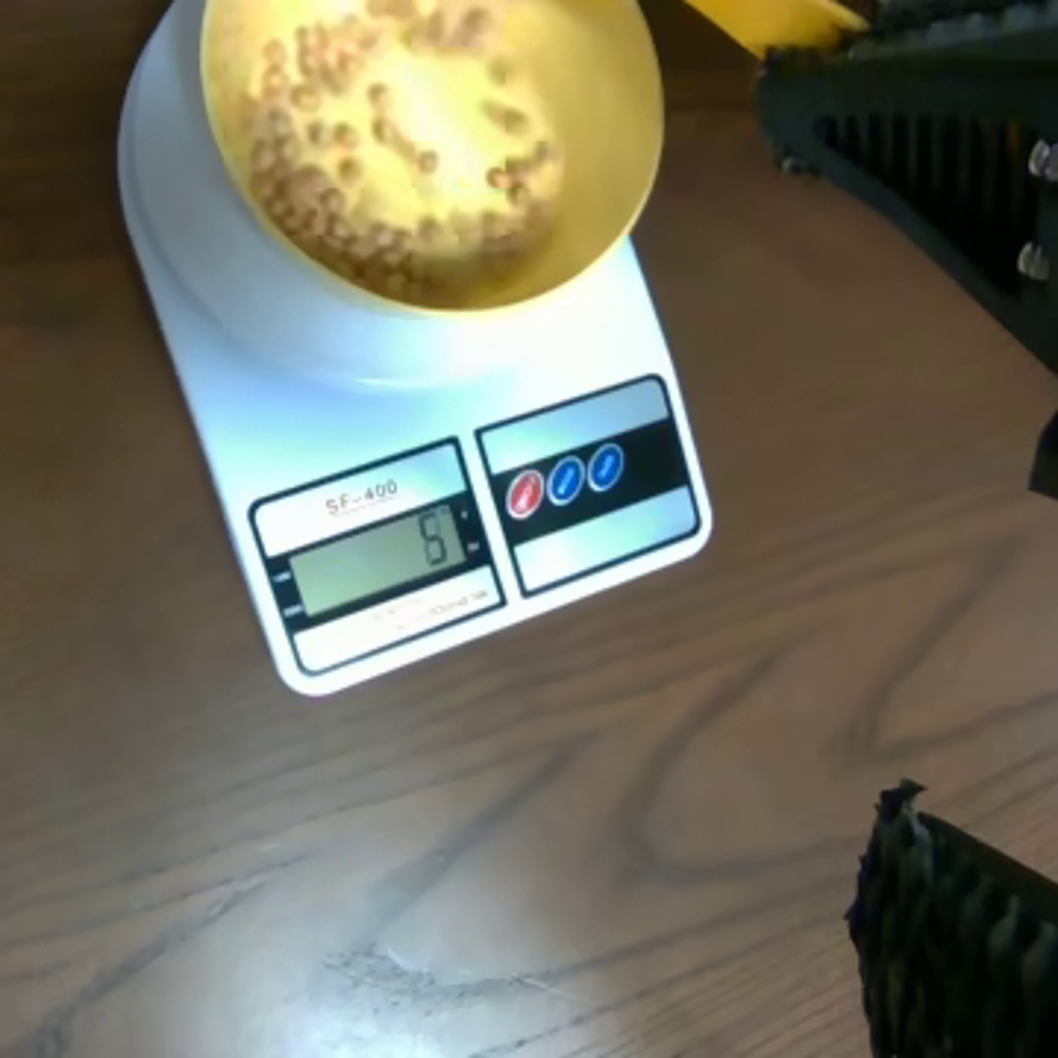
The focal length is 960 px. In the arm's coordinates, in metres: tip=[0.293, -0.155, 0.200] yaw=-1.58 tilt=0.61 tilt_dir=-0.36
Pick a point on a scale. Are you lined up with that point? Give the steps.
Scale: pixel (483, 515)
Going straight down, the gripper lands at: (255, 711)
Offset right in the image ≈ 0.066 m
Offset up in the image ≈ 0.062 m
Image right, in the arm's axes = (cos(yaw), sin(yaw)) = (cos(-1.58), sin(-1.58)) = (-0.009, -1.000)
Image up, in the arm's axes = (-sin(yaw), cos(yaw)) = (1.000, -0.009)
Move = offset right × image right + offset up × image up = 0.066 × (-0.009, -1.000) + 0.062 × (1.000, -0.009) = (0.061, -0.067) m
Goal = tip + move = (0.293, -0.155) + (0.061, -0.067) = (0.354, -0.222) m
Length of the move = √(0.061² + (-0.067)²) = 0.091 m
Lined up (within 0.02 m)? 0.091 ≥ 0.02, so no
